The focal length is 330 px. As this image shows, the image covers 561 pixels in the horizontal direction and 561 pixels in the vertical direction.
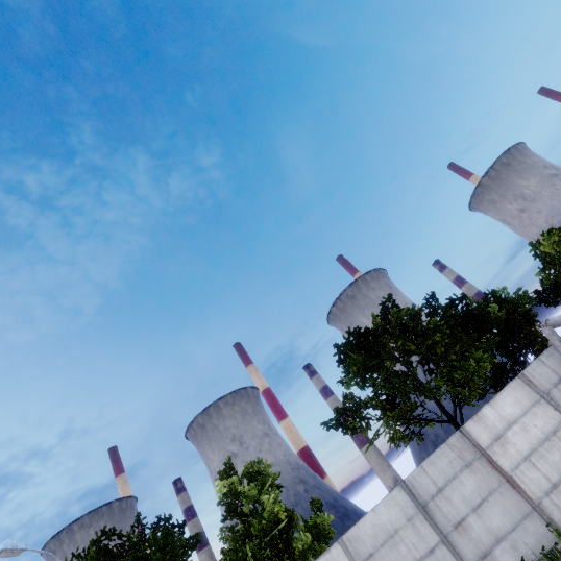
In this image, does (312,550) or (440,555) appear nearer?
(440,555)

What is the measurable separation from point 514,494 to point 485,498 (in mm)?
903

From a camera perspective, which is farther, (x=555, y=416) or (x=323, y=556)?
(x=323, y=556)

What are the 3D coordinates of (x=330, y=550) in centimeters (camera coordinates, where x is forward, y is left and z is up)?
(1197, -179, -936)

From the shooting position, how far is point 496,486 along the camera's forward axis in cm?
1102

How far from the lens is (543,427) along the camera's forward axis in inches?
438

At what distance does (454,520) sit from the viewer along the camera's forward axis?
11101 millimetres

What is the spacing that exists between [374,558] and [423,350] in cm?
759

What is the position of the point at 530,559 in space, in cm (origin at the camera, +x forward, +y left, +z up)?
(1004, -757, -838)

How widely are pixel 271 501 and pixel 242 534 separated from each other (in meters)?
1.72

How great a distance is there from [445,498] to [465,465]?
4.25 ft

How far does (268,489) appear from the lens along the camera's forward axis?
16167 mm

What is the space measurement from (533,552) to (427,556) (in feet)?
10.2

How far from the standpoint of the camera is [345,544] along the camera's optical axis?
1186 cm

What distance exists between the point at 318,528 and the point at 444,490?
6231 millimetres

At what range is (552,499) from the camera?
10344 millimetres

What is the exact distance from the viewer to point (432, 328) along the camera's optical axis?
48.2 ft

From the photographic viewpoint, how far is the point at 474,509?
11007 mm

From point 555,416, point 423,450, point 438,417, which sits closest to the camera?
point 555,416

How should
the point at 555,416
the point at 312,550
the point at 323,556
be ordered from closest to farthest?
the point at 555,416
the point at 323,556
the point at 312,550

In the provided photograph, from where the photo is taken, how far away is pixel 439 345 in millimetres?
14373

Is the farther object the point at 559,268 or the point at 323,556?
the point at 559,268

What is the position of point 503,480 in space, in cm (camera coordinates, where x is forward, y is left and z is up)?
(1102, -746, -663)
